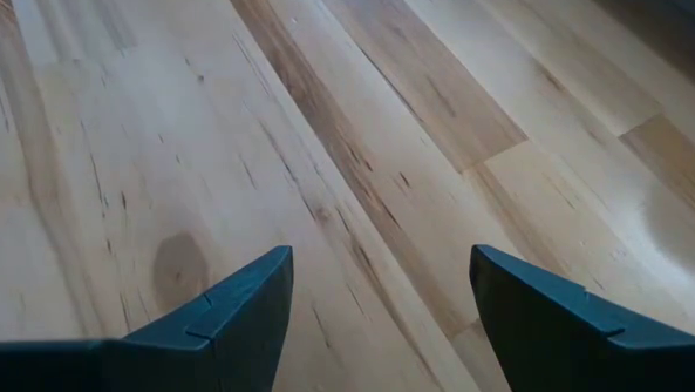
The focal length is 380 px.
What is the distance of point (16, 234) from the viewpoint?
119 mm

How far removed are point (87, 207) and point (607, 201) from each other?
20.1 centimetres

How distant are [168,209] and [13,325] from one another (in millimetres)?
51

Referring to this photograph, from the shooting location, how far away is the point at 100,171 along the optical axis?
0.133 m

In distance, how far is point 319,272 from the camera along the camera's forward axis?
5.01 inches

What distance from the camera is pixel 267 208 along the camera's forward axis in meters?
0.136

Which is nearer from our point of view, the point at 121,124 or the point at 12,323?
the point at 12,323

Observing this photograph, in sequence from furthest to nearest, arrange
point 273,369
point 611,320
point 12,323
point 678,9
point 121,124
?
1. point 678,9
2. point 121,124
3. point 12,323
4. point 273,369
5. point 611,320

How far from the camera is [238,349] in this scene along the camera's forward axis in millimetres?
67

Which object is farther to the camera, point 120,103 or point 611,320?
point 120,103

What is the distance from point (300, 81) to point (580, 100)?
14.0 centimetres

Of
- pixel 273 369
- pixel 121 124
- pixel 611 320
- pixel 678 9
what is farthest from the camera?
pixel 678 9

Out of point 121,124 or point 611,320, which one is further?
point 121,124

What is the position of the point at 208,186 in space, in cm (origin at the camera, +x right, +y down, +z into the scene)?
(-5.0, -0.4, 13.7)

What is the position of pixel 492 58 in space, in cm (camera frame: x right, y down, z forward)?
(7.5, -7.1, 19.5)

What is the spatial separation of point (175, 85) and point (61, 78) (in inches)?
1.69

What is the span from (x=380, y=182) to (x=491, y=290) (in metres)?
0.066

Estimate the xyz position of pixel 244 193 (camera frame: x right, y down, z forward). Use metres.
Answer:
(-0.037, -0.001, 0.137)

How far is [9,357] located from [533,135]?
18.5 cm

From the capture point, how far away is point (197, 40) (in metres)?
0.171

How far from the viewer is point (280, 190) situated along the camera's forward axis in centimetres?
14.0

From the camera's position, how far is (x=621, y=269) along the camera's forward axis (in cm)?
14.5

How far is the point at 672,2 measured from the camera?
0.244 meters
